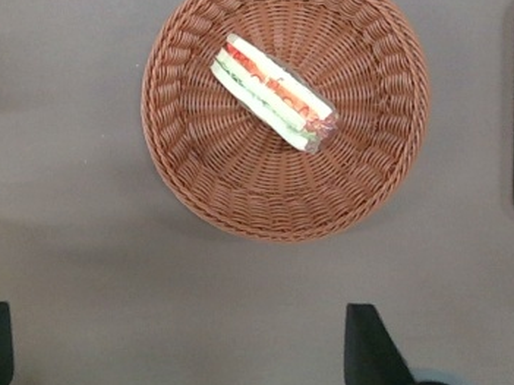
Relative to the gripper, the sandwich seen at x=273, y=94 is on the right.
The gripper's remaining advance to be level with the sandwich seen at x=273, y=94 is 37.8 centimeters.
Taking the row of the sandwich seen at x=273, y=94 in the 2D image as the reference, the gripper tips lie below it.
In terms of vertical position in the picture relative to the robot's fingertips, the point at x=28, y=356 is further down.
